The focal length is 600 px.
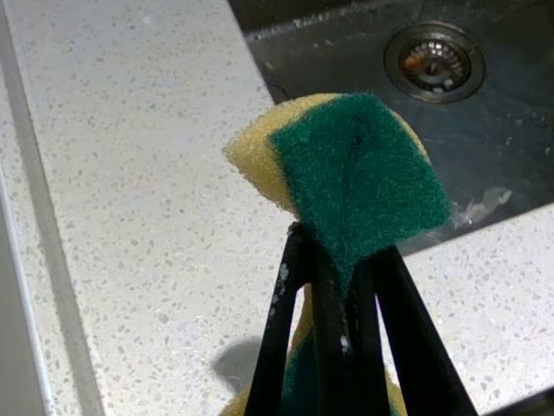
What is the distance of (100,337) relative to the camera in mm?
314

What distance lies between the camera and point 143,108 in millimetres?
370

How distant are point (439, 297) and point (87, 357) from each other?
0.614 feet

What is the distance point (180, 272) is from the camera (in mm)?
330

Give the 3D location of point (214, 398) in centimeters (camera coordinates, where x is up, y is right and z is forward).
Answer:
(-9.7, -3.2, 30.1)

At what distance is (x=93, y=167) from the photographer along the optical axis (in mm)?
356

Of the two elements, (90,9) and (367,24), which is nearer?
(90,9)

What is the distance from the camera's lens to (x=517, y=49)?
2.278ft

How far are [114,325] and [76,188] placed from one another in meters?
0.086

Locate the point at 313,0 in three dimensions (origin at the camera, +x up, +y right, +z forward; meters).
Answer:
(0.232, 0.041, 0.703)

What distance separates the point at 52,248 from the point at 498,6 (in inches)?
24.03

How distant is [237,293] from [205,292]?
0.057ft

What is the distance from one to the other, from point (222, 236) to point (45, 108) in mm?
135

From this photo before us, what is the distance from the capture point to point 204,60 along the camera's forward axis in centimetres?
37.9

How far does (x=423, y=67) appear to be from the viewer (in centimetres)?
68.1

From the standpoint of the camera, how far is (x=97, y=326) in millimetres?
317

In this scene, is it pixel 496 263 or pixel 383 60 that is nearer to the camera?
pixel 496 263

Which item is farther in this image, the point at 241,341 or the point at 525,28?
the point at 525,28

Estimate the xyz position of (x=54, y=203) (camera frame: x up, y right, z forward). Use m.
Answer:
(0.002, -0.127, 0.346)

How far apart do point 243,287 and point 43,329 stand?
103 millimetres

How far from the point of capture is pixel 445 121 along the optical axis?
0.649 m
